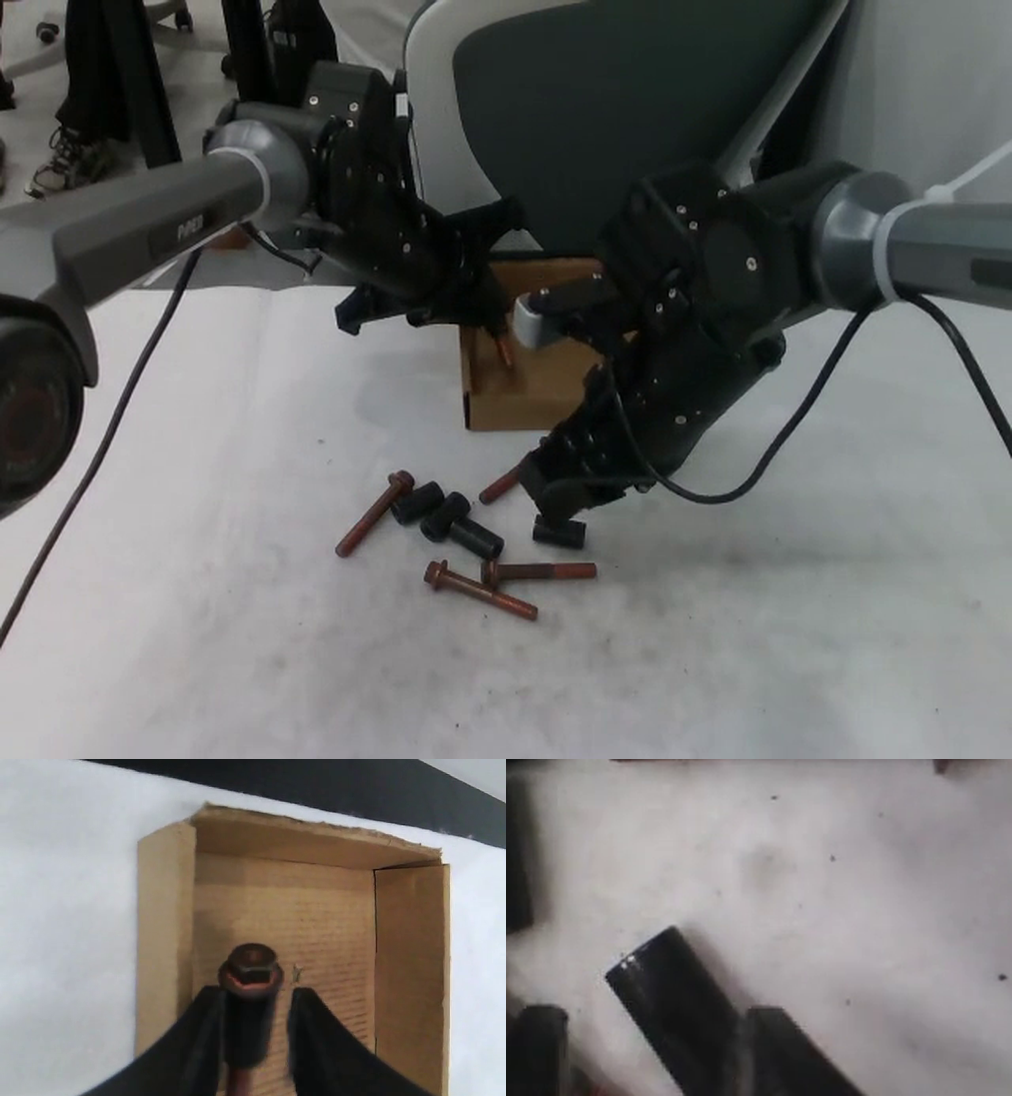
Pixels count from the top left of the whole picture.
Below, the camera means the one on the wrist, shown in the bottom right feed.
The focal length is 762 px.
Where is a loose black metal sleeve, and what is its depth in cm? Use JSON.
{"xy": [676, 1017], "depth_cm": 14.7}
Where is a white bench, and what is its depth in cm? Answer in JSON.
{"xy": [861, 914], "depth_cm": 15.3}
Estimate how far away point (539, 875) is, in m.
0.169
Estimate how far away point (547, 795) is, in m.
0.169
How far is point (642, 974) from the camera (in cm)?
14.9
